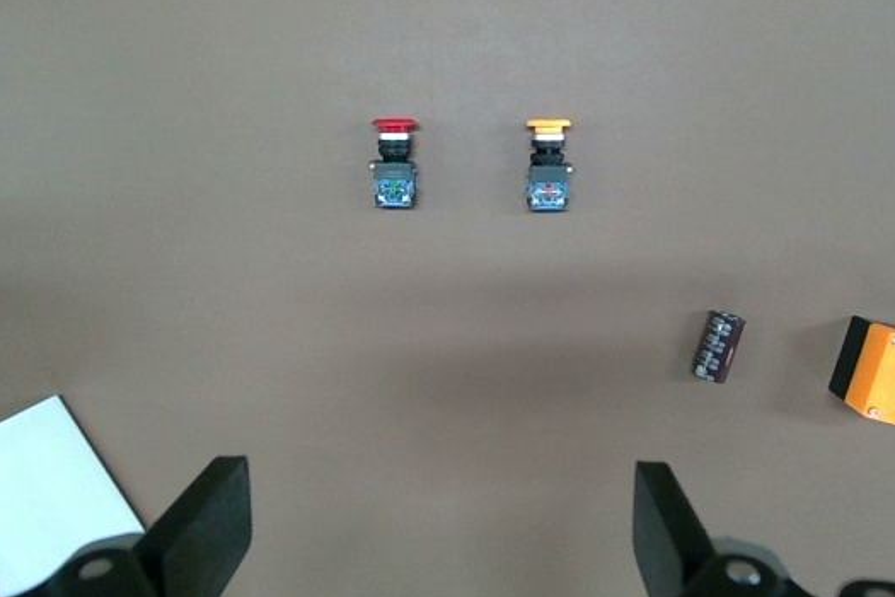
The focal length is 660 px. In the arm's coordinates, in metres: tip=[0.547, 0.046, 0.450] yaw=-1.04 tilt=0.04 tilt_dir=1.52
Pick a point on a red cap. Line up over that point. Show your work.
Red cap: at (387, 125)
Spot straight below the gripper: (492, 256)
Gap right in the picture ~ -0.088 m
Gap up in the picture ~ 0.120 m
Picture right, in the arm's axes = (cos(yaw), sin(yaw)) = (cos(-1.04), sin(-1.04)) = (0.506, -0.862)
Picture up, in the arm's axes = (-sin(yaw), cos(yaw)) = (0.862, 0.506)
Move = gap right * picture right + gap up * picture up = -0.088 * (0.506, -0.862) + 0.120 * (0.862, 0.506) = (0.059, 0.137) m
New position = tip + move = (0.547, 0.046) + (0.059, 0.137) = (0.606, 0.183) m
Length of the move = sqrt(0.059**2 + 0.137**2) = 0.149 m
Lined up to begin with (within 0.02 m)? 0.149 >= 0.02, so no
